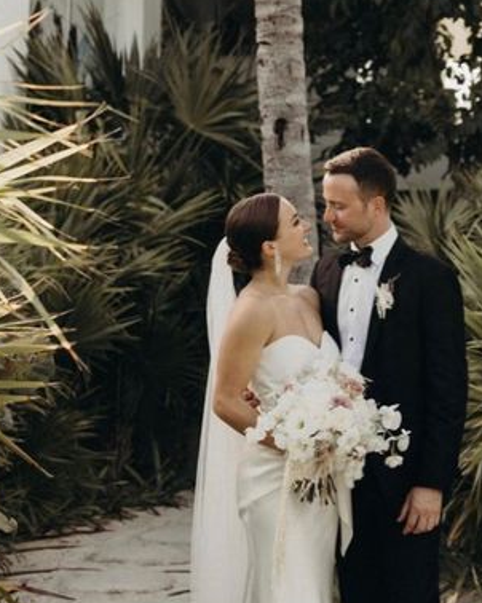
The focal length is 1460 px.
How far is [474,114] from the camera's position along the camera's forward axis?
12501mm

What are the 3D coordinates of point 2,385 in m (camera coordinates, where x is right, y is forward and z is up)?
(-0.59, 3.68, -0.21)

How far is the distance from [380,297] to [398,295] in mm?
58

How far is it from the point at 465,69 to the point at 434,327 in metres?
8.66

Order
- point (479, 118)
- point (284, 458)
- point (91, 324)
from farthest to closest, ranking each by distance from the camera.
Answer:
point (479, 118) > point (91, 324) > point (284, 458)

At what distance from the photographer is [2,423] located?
7978 mm

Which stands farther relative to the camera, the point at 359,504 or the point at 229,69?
the point at 229,69

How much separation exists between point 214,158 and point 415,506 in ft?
22.5

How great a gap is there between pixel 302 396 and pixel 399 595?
74 centimetres

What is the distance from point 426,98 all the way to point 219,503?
328 inches

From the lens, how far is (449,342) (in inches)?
187

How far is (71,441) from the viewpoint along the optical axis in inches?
371

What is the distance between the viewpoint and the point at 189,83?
10.9m

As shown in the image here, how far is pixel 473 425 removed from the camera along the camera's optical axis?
7.09 m

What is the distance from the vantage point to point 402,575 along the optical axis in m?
4.67

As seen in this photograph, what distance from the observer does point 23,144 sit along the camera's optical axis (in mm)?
3779

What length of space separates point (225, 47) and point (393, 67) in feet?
6.94

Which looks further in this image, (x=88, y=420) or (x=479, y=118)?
(x=479, y=118)

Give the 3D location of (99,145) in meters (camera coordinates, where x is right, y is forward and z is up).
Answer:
(-0.92, 9.56, 1.02)

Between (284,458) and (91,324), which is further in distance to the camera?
(91,324)

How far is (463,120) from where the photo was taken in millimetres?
12611

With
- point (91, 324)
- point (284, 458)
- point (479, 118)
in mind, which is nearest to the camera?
point (284, 458)

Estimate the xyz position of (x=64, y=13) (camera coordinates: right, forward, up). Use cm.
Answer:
(-147, 1219, 240)
